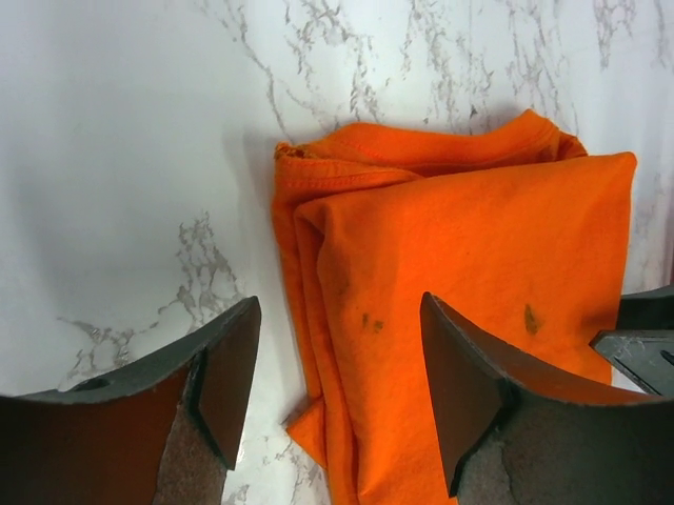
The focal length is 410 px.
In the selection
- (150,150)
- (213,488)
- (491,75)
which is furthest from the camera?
(491,75)

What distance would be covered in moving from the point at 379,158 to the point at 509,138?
0.281 ft

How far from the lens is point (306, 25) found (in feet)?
0.535

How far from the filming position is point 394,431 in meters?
0.186

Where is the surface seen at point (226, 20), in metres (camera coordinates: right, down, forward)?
(-0.041, -0.083, 0.145)

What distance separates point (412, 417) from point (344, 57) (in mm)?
165

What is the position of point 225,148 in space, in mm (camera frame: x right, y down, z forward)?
(-43, -39, 151)

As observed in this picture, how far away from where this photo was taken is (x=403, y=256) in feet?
0.563

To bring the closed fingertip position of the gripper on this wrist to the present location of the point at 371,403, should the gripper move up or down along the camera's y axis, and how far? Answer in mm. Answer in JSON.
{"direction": "down", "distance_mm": 44}

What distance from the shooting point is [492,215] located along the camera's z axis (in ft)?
0.641

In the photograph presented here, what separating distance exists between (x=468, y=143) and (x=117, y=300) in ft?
0.549

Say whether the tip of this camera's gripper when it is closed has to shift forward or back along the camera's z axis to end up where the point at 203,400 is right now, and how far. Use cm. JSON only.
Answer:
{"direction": "back", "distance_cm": 6.1}

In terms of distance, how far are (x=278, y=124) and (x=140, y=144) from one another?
0.169ft

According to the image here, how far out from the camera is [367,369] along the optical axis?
6.75 inches

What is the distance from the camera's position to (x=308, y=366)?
0.180 metres

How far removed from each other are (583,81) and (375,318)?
244mm

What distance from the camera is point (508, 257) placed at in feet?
0.697

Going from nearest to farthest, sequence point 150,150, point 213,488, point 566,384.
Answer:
point 566,384
point 213,488
point 150,150

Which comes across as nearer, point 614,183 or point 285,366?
point 285,366

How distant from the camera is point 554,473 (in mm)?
59

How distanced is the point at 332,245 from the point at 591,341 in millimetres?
190

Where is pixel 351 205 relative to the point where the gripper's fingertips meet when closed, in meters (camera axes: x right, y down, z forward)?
(0.005, -0.037, 0.008)

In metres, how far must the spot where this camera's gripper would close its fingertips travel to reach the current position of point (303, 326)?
0.032

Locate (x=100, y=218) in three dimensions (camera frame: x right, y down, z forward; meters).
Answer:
(-0.078, -0.012, 0.131)

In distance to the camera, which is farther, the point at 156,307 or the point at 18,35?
the point at 156,307

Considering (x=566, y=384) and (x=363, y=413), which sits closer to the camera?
(x=566, y=384)

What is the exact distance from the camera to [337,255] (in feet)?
0.508
